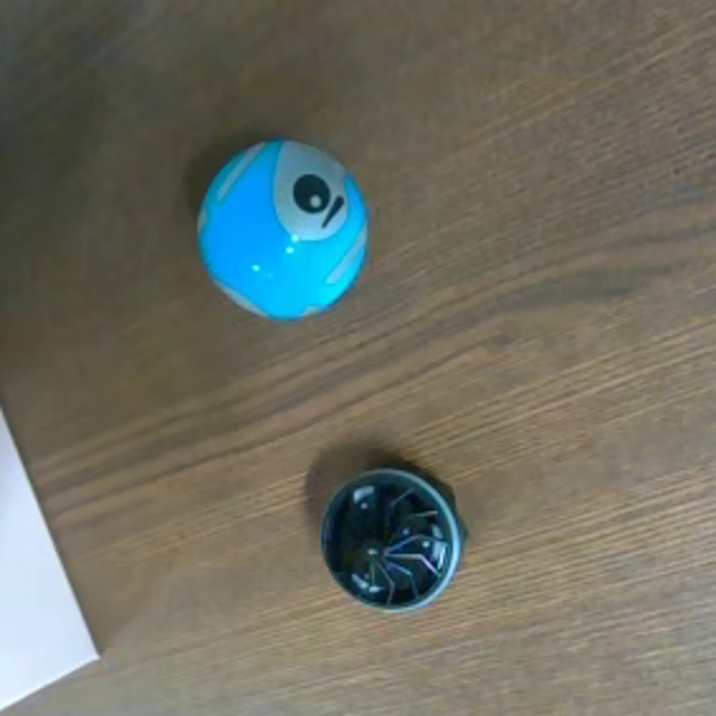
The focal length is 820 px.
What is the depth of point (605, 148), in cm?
27.7
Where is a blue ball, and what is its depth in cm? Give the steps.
Pixel: (282, 226)
Edges: (222, 169), (342, 289)
Span in pixels = sqrt((342 - 222)**2 + (289 - 169)**2) = 170 px
True span ~ 5.7 cm
Distance = focal length * true span / span in pixels = 820 * 5.7 / 170 = 27.5 cm
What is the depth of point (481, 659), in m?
0.31
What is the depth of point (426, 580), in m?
0.29
